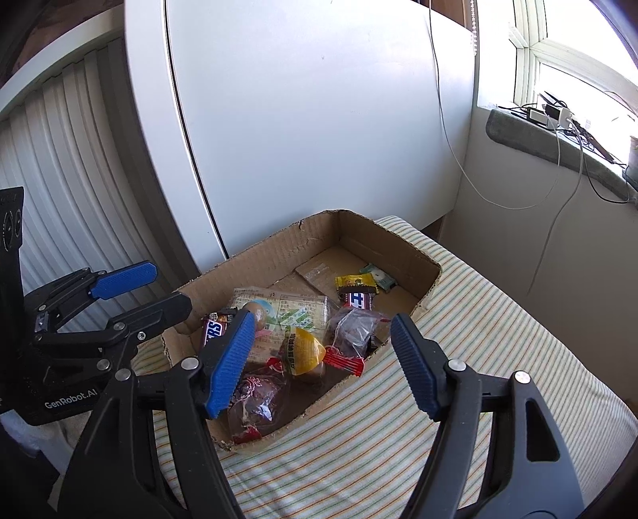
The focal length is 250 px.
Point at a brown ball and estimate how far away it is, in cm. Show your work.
Pixel: (255, 305)
Opposite edges: (249, 301), (264, 326)
Span in pixels = sqrt((264 - 249)**2 + (326 - 301)**2) = 29 px
Real span ~ 2.6 cm
Depth = focal length * real span / span in pixels = 250 * 2.6 / 29 = 22.4 cm
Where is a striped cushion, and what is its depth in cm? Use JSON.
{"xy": [355, 460], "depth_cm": 14.7}
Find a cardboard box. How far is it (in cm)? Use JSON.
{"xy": [302, 258], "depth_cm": 32.1}
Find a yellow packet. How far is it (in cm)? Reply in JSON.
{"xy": [304, 352], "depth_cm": 17.2}
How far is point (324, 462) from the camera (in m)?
0.15
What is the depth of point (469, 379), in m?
0.06
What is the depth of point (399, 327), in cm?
10.3
